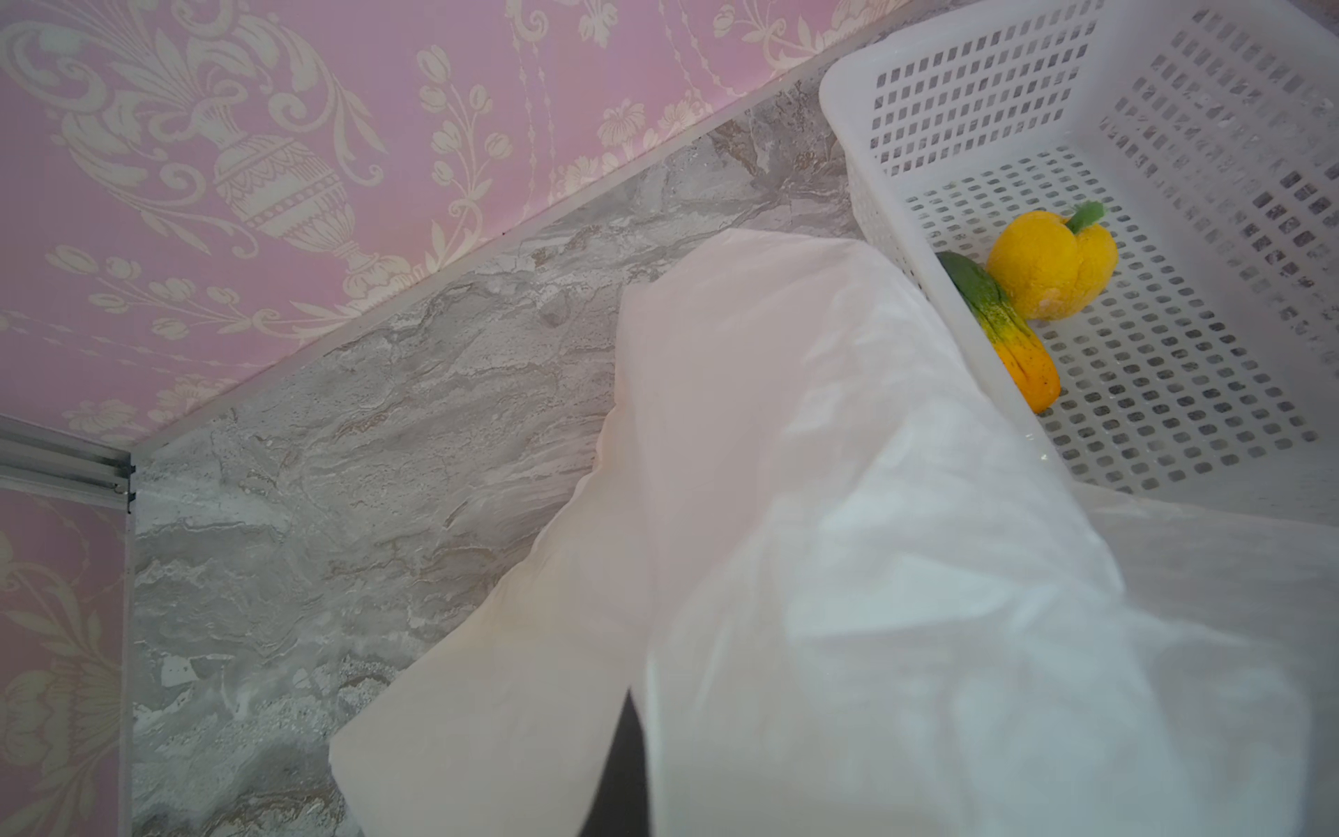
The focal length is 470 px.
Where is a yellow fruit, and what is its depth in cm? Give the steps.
Position in the image: (1053, 257)
Endpoints: (1036, 211), (1070, 315)
Size in the image = √((1070 - 1036)² + (315 - 211)²) = 109 px
Physical size ≈ 6.7 cm
Distance from the camera = focal length · physical size / size in the image = 470 · 6.7 / 109 = 28.9 cm
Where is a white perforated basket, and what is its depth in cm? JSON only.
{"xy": [1160, 109], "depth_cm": 33.5}
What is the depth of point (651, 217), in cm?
44.5
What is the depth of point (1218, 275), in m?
0.320
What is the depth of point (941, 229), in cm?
38.0
